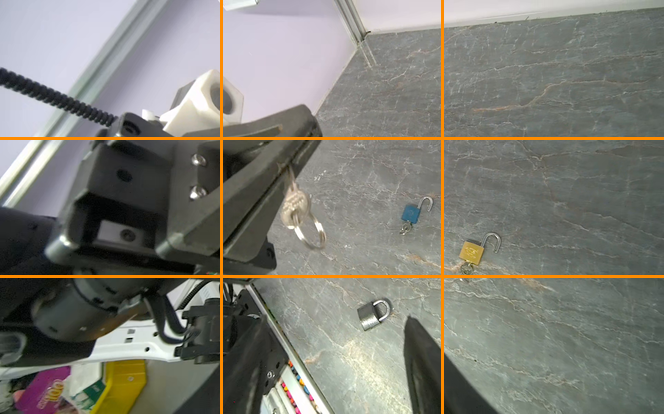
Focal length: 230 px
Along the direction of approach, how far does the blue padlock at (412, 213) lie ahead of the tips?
~10.8 inches.

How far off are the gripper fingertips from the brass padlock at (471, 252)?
~11.6 inches.

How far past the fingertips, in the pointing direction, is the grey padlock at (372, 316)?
~7.1 inches.

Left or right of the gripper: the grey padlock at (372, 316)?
Right.

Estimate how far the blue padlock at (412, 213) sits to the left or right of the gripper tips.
Right 5.1 inches.

